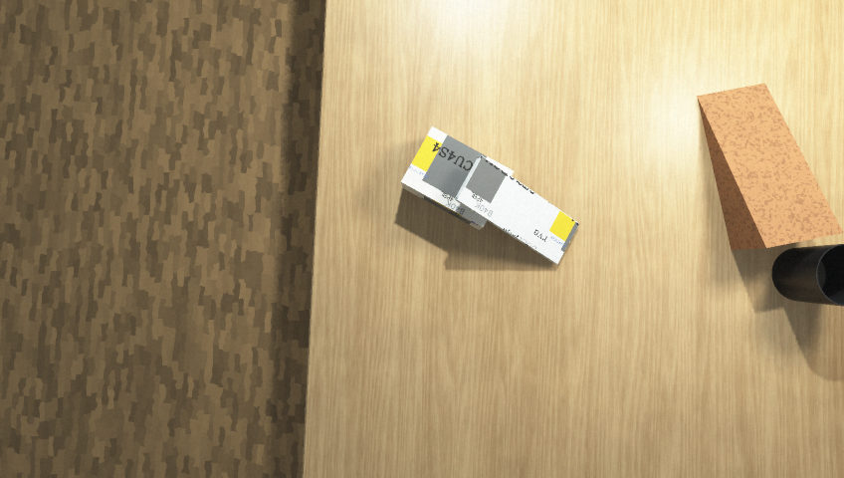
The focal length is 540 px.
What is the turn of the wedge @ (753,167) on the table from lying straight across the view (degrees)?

79 deg.

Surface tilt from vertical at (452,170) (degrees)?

90 deg.

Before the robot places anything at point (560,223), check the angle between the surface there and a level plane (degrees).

25 deg.

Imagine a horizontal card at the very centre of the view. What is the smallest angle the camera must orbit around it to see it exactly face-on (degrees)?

3 deg.

